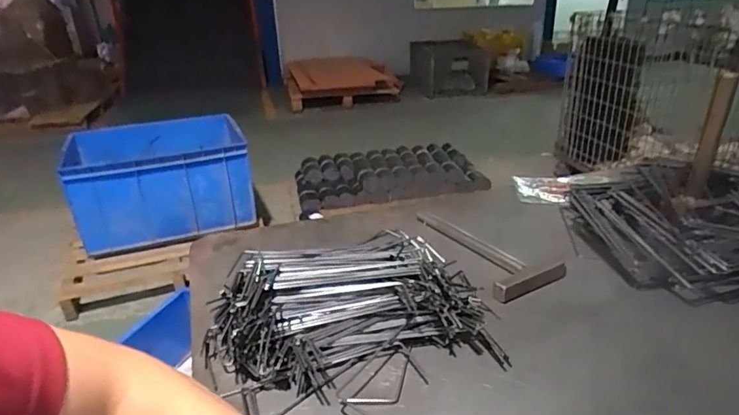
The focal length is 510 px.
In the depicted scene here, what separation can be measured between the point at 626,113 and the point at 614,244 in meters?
1.81

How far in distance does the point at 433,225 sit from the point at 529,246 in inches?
5.95

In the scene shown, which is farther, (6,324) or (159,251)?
(159,251)

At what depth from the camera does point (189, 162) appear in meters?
2.04

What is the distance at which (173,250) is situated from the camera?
201.3 centimetres

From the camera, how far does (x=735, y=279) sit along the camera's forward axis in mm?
617

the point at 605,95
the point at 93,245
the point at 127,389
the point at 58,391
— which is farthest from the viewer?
the point at 605,95

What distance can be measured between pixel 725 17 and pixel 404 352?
237.0cm

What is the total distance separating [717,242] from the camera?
1.997 feet

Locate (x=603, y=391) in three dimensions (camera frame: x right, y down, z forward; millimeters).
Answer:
(222, 175, 478)

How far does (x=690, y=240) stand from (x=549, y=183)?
1.245ft

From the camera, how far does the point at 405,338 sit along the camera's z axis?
0.56 meters

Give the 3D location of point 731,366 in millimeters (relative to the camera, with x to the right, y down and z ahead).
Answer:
(354, 156, 493)

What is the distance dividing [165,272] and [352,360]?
5.243ft

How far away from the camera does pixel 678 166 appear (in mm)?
752

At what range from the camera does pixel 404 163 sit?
268.4cm

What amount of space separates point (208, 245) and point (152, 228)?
133.7cm

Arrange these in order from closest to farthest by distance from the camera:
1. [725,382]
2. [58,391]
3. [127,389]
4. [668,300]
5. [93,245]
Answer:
[58,391]
[127,389]
[725,382]
[668,300]
[93,245]

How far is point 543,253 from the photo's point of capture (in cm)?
74.2

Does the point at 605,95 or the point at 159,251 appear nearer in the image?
the point at 159,251

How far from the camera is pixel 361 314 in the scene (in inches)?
22.53

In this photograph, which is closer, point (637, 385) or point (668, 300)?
point (637, 385)

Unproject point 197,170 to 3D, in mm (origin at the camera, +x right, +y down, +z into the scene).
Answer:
(-684, -146, 2061)
